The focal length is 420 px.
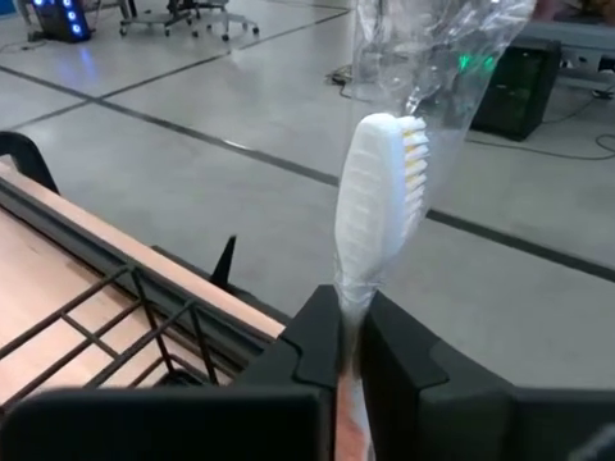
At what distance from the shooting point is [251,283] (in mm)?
1493

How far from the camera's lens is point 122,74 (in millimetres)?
3323

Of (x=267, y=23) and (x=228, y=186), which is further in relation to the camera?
(x=267, y=23)

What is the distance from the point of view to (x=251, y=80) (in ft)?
10.438

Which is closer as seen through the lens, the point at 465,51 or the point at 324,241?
the point at 465,51

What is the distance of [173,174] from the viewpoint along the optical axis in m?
2.099

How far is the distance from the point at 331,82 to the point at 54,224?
2986mm

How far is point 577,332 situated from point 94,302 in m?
1.422

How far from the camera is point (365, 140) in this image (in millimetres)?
82

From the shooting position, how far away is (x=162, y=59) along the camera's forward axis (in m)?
3.607

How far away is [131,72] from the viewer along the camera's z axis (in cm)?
337.6

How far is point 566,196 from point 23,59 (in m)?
4.346

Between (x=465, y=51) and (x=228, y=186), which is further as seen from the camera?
(x=228, y=186)

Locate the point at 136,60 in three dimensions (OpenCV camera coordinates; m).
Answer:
(-1.493, -1.479, 3.615)

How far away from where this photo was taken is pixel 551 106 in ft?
8.746

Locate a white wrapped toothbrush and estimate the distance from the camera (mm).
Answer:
(378, 194), 83 mm

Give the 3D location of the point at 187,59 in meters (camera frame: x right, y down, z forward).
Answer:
(-1.039, -1.481, 3.598)

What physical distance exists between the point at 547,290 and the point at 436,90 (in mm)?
1581
